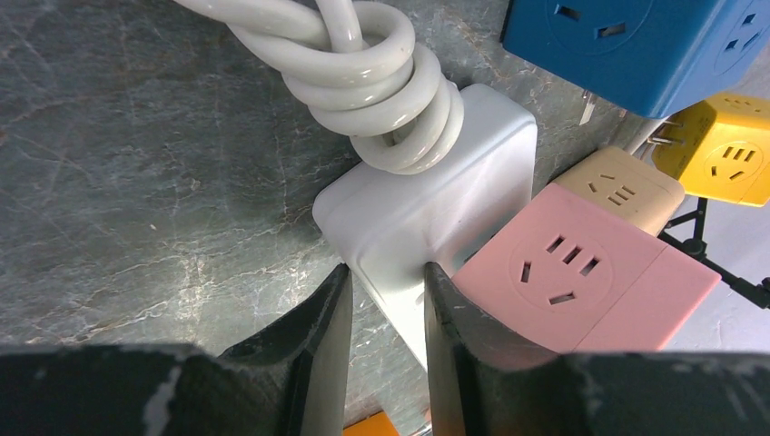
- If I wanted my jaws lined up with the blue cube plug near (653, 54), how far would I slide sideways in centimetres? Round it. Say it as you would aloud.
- Seven centimetres to the right
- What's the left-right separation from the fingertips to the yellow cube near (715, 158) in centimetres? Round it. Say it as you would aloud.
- Twenty-two centimetres to the right
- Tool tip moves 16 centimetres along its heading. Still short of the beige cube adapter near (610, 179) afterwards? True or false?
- False
